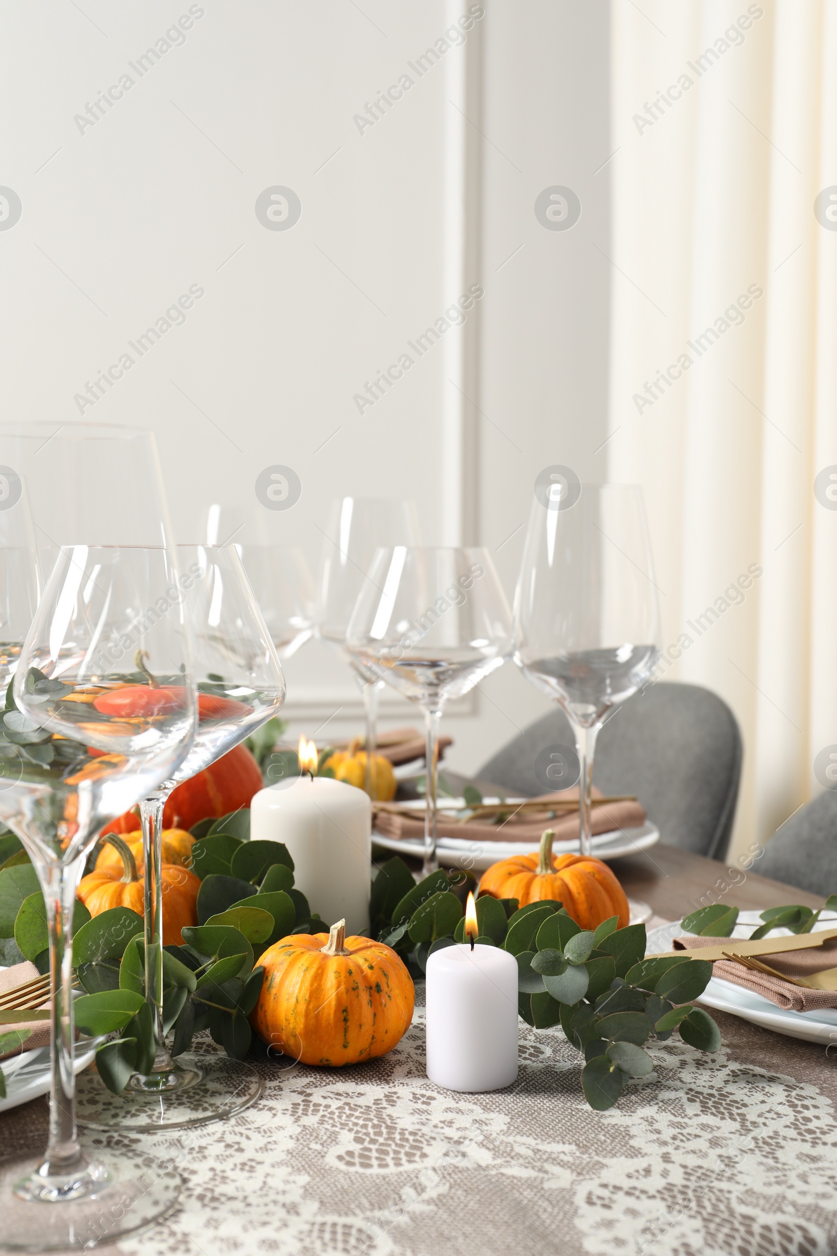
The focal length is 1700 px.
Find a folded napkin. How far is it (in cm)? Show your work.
Pixel: (518, 823)
Endpoints: (375, 828), (644, 815)
Size in the image = √((644 − 375)² + (828 − 815)²) = 269 px
Actual size ≈ 19.7 cm
Distance from the camera = focal length × actual size ÷ size in the image = 1700 × 19.7 ÷ 269 = 124.5 cm
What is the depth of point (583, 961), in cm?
87.2
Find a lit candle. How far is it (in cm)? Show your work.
Pixel: (320, 838)
Endpoints: (300, 738), (360, 931)
Size in the image = √((360 − 300)² + (931 − 738)²) = 202 px
Actual size ≈ 11.9 cm
Distance from the camera = focal length × actual size ÷ size in the image = 1700 × 11.9 ÷ 202 = 100.1 cm
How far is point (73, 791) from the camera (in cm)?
72.2
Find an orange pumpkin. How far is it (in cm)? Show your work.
Pixel: (332, 997)
Endpoints: (259, 996), (413, 1000)
Size in the image = √((413 − 259)² + (1000 − 996)²) = 154 px
Actual size ≈ 7.8 cm
Distance from the camera = focal length × actual size ÷ size in the image = 1700 × 7.8 ÷ 154 = 86.1 cm
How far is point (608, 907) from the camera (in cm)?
99.9
